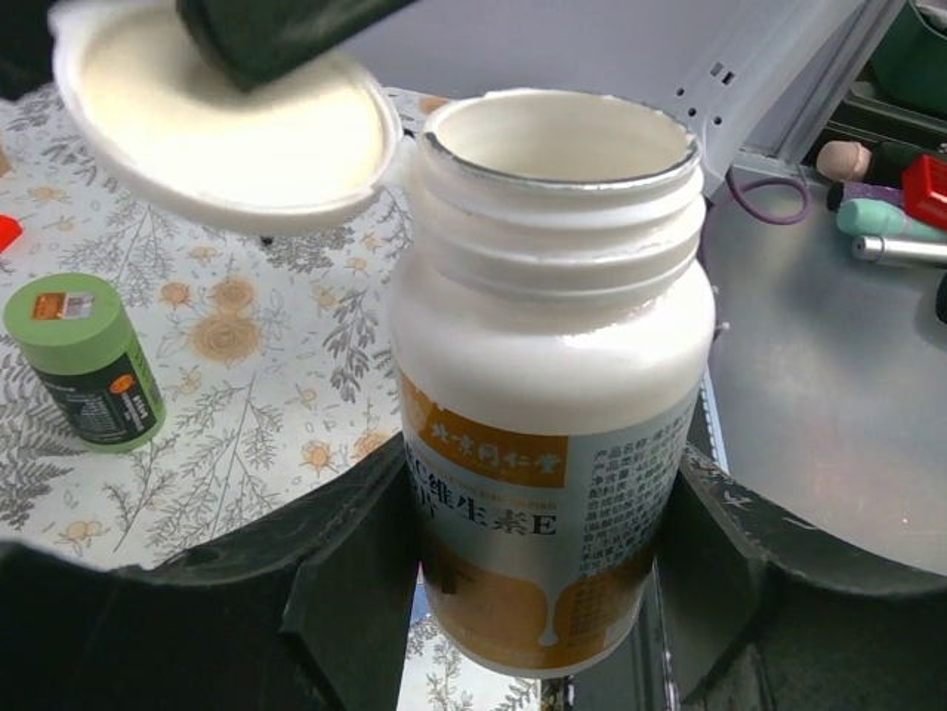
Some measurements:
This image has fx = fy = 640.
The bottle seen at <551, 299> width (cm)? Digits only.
4.2
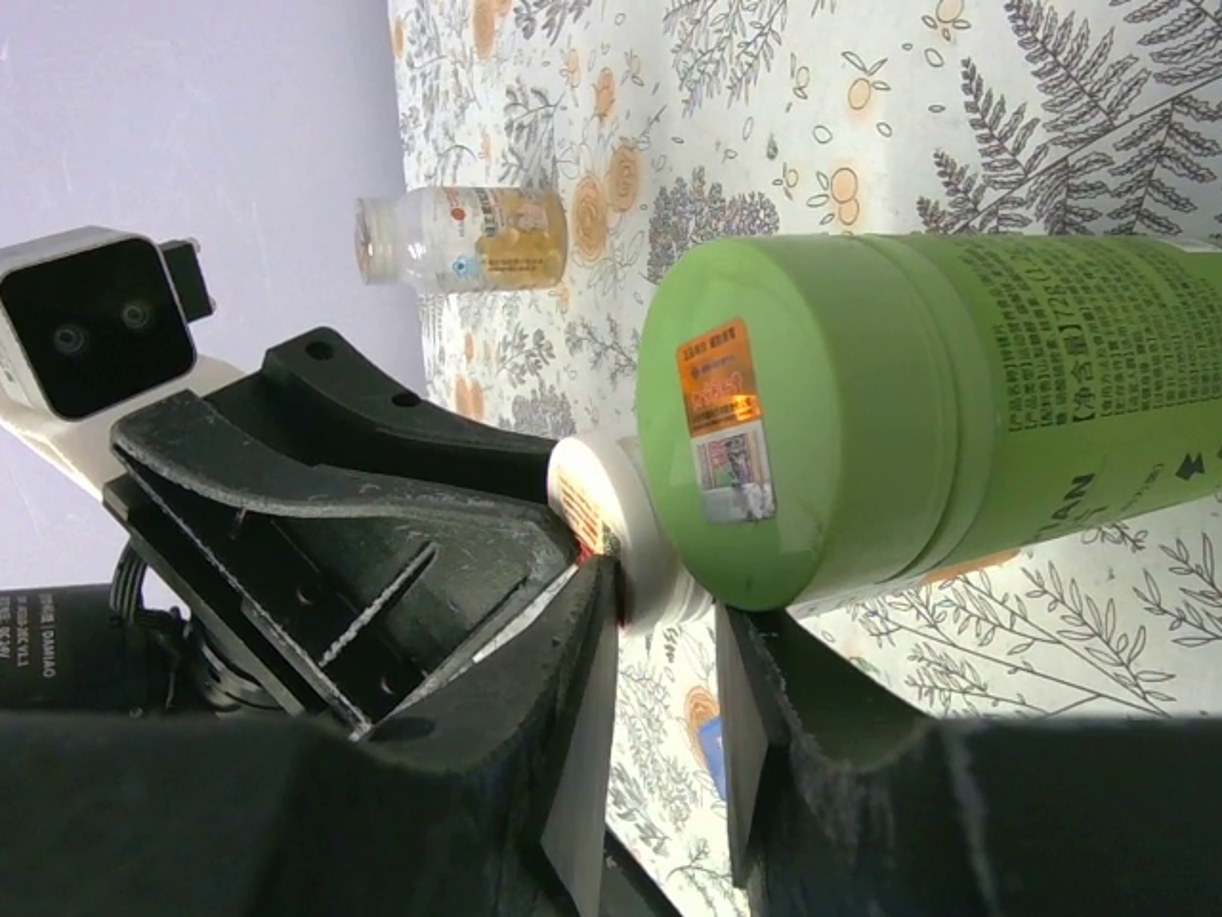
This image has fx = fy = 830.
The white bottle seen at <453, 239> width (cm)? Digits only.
4.8
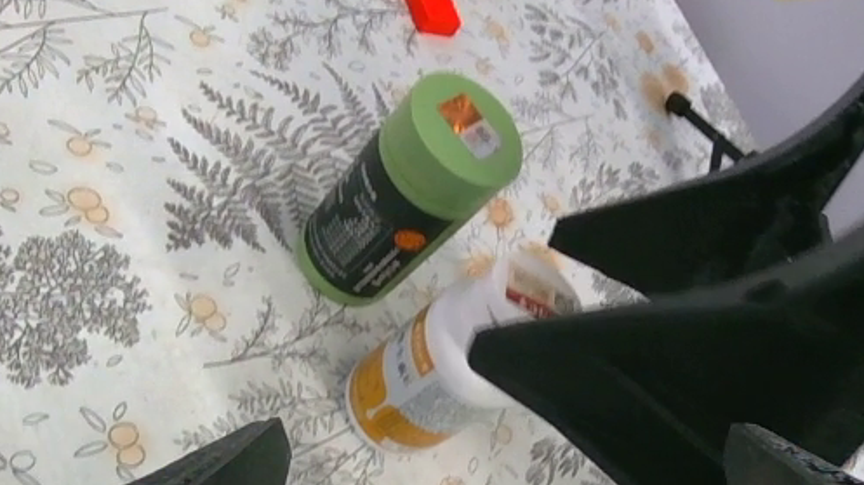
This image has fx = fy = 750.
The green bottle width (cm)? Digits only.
4.6
